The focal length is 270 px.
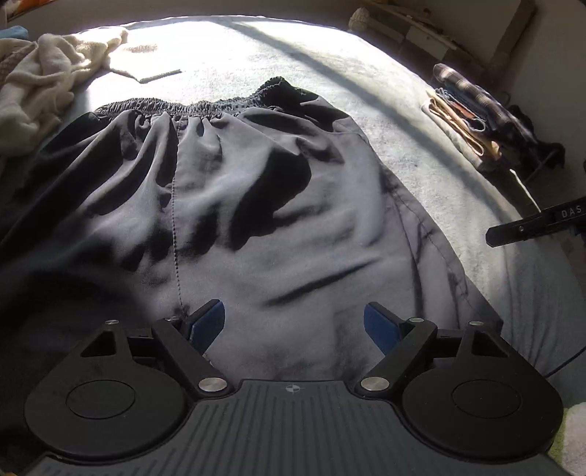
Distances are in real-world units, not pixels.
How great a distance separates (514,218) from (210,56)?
0.73m

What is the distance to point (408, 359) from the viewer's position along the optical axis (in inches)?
2.67

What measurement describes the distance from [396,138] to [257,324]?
1.325 ft

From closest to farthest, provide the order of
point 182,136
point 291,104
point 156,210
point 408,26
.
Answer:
point 156,210 < point 182,136 < point 291,104 < point 408,26

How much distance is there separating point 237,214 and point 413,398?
22.3cm

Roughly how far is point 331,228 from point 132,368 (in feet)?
0.80

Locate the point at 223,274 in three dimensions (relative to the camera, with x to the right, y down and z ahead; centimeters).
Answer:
(-6.1, 2.9, 22.8)

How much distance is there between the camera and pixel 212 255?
0.23m

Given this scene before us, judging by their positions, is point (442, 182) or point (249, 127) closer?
point (249, 127)

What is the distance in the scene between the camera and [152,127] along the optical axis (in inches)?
10.70

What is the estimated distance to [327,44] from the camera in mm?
706

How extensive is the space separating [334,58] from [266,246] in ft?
2.12

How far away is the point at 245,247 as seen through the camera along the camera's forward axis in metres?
0.25

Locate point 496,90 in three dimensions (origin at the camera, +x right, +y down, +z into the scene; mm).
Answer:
(1213, -901, 1118)

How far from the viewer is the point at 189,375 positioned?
0.06 meters

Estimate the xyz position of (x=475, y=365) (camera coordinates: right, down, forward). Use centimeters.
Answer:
(5.2, 3.6, 6.1)

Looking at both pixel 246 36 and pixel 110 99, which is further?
pixel 246 36

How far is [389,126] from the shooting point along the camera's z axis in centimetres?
45.9

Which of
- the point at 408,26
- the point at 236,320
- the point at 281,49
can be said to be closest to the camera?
the point at 236,320

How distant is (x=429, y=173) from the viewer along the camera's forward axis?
0.41 m

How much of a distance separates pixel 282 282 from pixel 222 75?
0.41 metres

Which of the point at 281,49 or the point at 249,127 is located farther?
the point at 281,49

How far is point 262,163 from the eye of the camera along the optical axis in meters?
0.28
